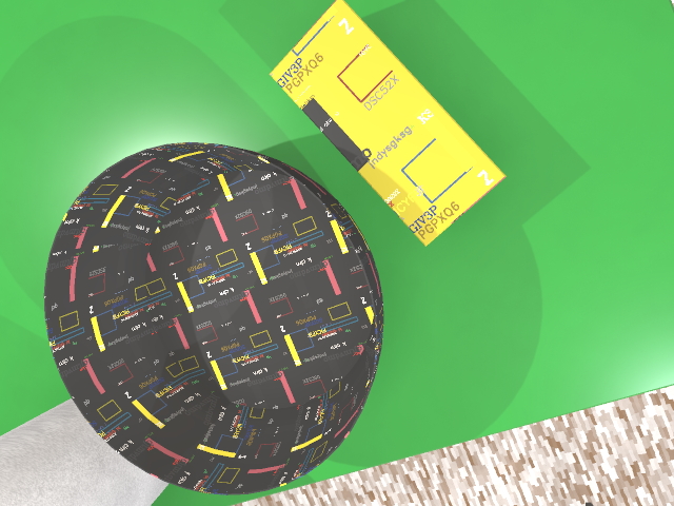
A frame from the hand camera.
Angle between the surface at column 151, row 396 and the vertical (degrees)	12 deg
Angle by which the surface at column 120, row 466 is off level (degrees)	88 deg
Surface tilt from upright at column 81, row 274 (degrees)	6 deg
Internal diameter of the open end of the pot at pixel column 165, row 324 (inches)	8.9 inches
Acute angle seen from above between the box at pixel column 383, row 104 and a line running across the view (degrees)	47 deg
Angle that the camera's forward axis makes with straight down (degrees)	16 deg
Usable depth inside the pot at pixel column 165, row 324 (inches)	3.6 inches
